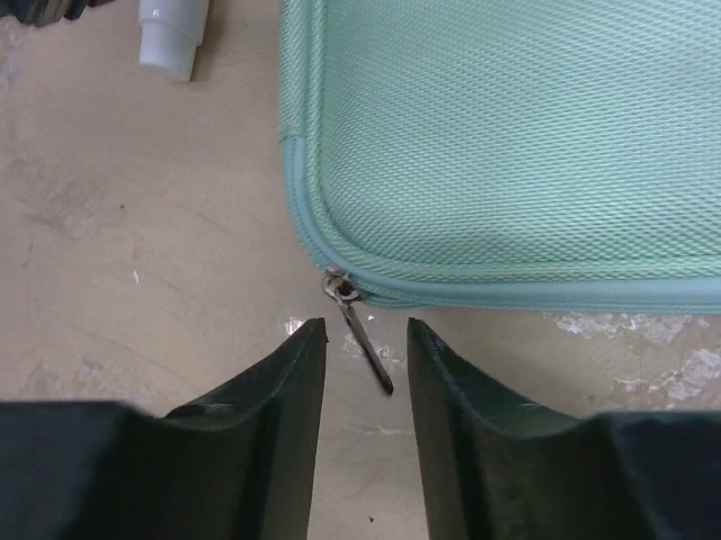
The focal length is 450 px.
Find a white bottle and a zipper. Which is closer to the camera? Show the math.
White bottle: at (174, 23), depth ≈ 21.7 cm
Zipper: at (339, 287), depth ≈ 11.7 cm
Compare the depths: 11.7 < 21.7
Answer: zipper
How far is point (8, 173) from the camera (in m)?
0.289
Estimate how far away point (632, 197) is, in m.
0.098
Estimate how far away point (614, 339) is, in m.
0.184
